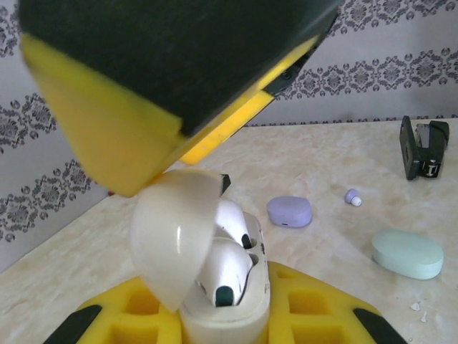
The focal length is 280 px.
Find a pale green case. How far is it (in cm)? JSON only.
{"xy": [407, 252], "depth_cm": 26.2}
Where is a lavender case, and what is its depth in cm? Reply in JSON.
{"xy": [289, 211], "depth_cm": 36.1}
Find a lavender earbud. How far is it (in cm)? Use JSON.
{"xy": [351, 196], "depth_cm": 37.5}
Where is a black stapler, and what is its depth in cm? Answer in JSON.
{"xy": [422, 147], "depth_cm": 40.2}
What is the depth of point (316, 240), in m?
0.340
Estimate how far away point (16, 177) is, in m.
0.475
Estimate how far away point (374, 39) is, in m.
0.580
